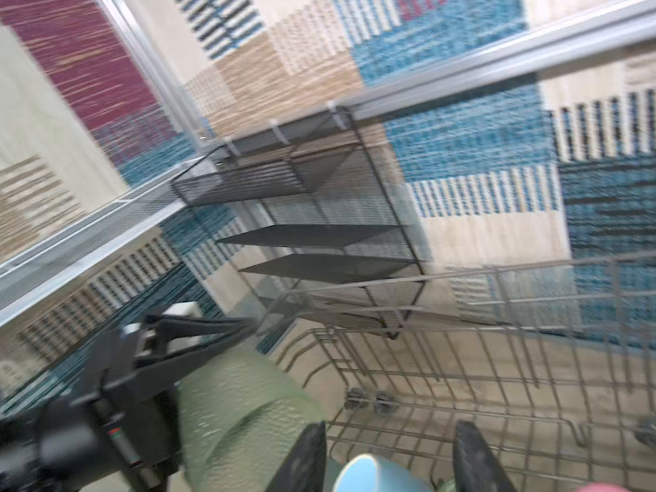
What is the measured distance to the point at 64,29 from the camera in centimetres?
66.2

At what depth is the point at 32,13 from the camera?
0.636 meters

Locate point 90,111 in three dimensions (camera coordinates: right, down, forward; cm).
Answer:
(-38.6, -21.2, 68.6)

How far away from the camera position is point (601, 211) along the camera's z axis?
0.375m

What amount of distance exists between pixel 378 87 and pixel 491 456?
414 millimetres

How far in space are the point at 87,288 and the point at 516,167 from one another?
69.8 cm

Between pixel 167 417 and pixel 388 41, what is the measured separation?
1.348 feet

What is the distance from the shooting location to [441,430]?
475 mm

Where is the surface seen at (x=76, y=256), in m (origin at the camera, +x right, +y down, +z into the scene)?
(-0.374, 0.014, 0.636)

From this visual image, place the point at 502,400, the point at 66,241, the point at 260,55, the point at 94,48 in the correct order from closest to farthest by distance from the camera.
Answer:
the point at 502,400 < the point at 260,55 < the point at 66,241 < the point at 94,48

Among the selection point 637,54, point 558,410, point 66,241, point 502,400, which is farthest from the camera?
point 66,241

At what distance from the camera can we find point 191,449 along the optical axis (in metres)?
0.230

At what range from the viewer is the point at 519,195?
43.2 cm

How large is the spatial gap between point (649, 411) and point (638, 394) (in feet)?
0.078

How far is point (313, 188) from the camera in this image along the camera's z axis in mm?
434

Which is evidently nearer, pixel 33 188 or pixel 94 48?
pixel 33 188

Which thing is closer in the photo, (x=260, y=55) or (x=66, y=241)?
(x=260, y=55)

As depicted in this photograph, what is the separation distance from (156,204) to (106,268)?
0.131 meters

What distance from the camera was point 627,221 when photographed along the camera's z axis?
36.2 centimetres

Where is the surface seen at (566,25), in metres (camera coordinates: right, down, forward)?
(0.200, -0.174, 0.272)

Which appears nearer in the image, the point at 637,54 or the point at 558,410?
the point at 637,54

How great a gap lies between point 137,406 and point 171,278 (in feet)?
1.846

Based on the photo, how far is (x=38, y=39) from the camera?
0.641 meters
